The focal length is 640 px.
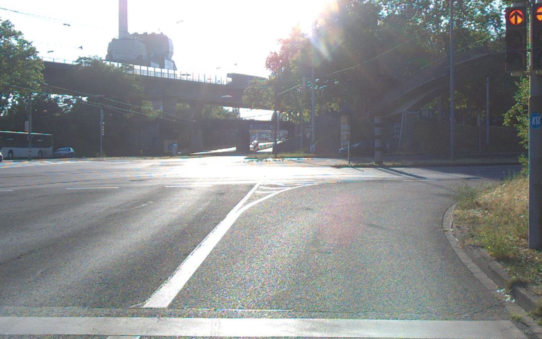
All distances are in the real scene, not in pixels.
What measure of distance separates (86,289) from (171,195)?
11234mm

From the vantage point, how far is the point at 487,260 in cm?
781

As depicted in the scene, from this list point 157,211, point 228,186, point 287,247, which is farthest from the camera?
point 228,186

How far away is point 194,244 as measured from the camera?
9654 millimetres

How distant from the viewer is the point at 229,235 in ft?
33.6

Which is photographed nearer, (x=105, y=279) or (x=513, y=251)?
(x=105, y=279)

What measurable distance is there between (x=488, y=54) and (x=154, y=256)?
115 feet

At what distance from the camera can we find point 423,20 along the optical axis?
72.7m

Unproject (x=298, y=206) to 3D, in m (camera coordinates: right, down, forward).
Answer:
(0.63, 0.80, 14.57)

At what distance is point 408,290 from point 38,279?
4.04 meters

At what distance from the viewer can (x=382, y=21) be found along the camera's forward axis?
7732cm

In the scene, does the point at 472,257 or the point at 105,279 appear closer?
the point at 105,279

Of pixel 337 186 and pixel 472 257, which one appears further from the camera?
pixel 337 186

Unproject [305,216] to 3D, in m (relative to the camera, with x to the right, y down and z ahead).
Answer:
(0.69, 0.89, 12.85)

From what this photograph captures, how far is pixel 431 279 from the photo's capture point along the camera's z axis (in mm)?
7122

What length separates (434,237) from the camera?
10176 mm

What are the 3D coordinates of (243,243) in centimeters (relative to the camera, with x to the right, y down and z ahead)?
(-40, 103, 948)

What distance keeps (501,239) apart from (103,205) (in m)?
9.76

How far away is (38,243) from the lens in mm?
9773

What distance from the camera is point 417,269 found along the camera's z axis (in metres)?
7.67

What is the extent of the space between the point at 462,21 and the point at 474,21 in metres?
4.20

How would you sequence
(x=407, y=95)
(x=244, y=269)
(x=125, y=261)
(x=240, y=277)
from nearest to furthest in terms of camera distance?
1. (x=240, y=277)
2. (x=244, y=269)
3. (x=125, y=261)
4. (x=407, y=95)

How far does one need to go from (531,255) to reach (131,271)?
4.86 meters
